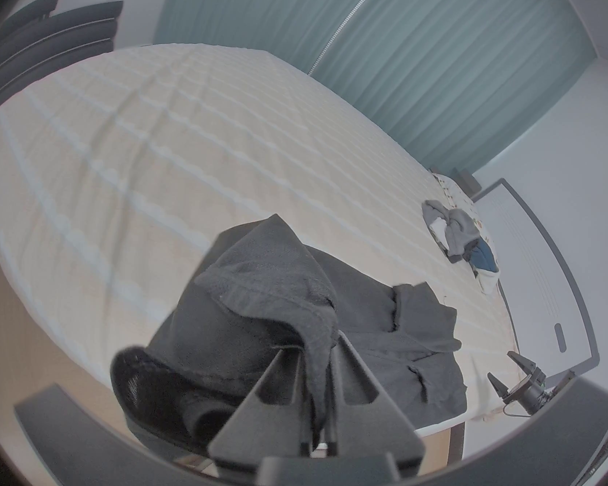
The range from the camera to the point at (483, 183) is 1.18 m.
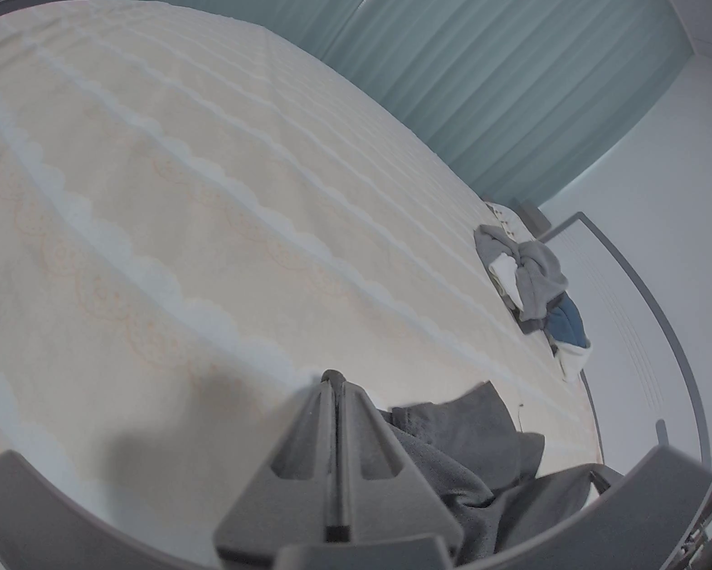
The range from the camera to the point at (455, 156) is 1.28 m.
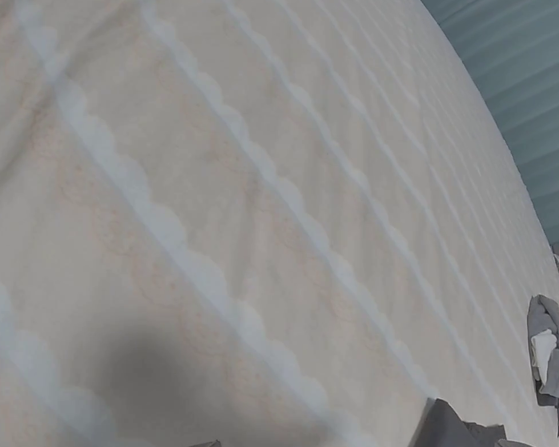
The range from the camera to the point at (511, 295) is 0.40 m.
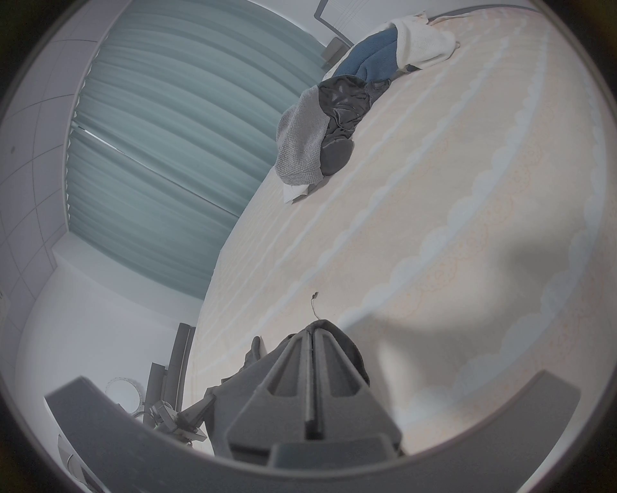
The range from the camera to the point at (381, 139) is 0.19 m.
